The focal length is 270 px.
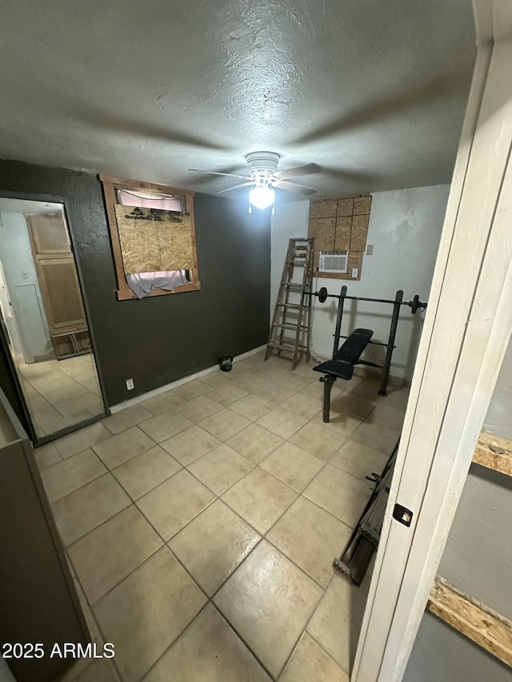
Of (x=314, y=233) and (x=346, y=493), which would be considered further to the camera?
(x=314, y=233)

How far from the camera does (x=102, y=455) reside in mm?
2316

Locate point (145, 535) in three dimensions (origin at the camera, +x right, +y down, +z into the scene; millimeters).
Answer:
(-681, 1195, 1664)

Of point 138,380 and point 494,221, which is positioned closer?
point 494,221

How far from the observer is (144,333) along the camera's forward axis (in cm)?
302

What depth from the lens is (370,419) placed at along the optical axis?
277cm

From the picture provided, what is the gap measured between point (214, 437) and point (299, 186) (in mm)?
2383

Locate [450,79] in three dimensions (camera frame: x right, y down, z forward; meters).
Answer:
(0.77, -1.04, 1.08)

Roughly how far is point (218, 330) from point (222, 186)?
1760mm

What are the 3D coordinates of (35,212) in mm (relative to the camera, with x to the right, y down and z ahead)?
(-2609, -1524, 3203)

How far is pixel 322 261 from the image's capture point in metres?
3.82

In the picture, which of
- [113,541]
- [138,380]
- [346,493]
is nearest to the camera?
[113,541]

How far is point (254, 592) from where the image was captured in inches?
54.7

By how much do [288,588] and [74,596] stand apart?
99cm

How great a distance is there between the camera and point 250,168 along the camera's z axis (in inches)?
77.6

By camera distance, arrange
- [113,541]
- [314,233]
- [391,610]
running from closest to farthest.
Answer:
[391,610], [113,541], [314,233]

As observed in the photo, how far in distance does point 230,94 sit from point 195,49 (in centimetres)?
28

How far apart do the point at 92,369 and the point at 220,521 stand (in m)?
2.82

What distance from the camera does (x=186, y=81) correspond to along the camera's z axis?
109 centimetres

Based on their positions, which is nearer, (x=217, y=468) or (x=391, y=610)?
(x=391, y=610)

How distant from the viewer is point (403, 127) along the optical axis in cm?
148

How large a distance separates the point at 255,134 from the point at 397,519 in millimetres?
1907

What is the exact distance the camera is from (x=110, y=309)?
2.70 m
